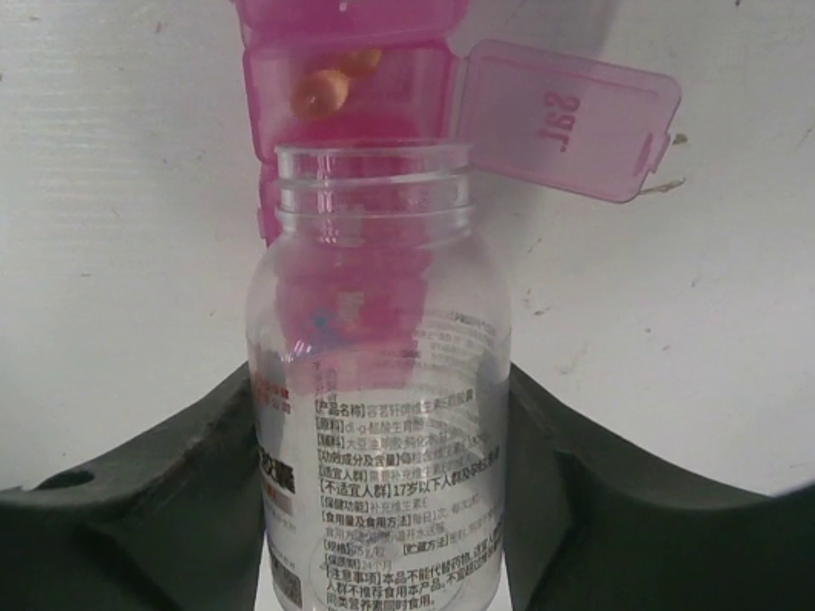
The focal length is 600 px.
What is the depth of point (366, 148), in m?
0.091
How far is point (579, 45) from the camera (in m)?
0.133
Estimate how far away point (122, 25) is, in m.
0.119
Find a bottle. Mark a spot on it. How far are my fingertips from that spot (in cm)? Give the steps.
Where the fingertips would meet: pixel (384, 362), depth: about 14.9 cm
Bottle: pixel (379, 310), depth: about 9.5 cm
Ahead = object depth - fingertip depth = 9.5 - 14.9 = -5.4 cm
Right of the fingertips: about 0.0 cm
Down from the fingertips: about -1.5 cm
Straight-line distance = sqrt(ahead^2 + right^2 + down^2) = sqrt((-5.4)^2 + 0.0^2 + (-1.5)^2) = 5.6 cm
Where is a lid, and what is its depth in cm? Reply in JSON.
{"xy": [574, 125], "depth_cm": 12.1}
